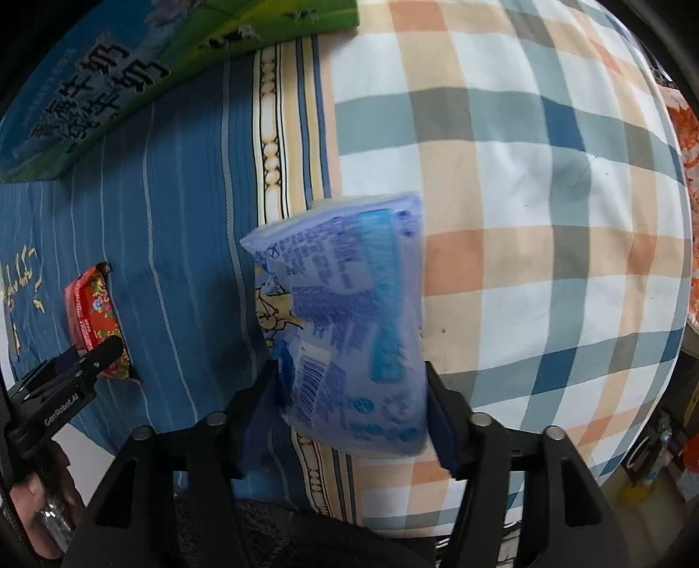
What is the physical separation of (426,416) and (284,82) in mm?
177

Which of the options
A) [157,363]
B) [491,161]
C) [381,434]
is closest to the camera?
[381,434]

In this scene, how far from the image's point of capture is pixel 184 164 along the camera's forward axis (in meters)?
0.134

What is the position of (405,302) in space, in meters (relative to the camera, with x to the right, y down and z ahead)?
(0.017, 0.002, 0.078)

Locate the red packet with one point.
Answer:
(94, 318)

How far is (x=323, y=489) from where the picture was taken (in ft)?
0.600

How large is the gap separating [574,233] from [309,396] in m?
0.163

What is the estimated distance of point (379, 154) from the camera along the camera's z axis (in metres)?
0.118

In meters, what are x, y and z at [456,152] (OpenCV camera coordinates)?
(0.054, -0.071, 0.112)

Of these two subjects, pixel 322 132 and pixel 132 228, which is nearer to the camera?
pixel 322 132

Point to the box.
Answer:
(109, 74)

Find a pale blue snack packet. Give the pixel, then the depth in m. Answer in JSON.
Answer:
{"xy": [349, 331], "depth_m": 0.086}

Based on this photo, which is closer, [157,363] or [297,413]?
[297,413]

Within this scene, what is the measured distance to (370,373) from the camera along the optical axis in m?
0.084

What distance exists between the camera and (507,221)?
11.7cm

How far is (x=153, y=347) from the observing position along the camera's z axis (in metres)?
0.176

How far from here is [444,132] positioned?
0.109 metres

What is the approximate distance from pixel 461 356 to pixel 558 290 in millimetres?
72

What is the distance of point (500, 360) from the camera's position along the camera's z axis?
13.7cm

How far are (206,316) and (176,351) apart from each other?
50 mm
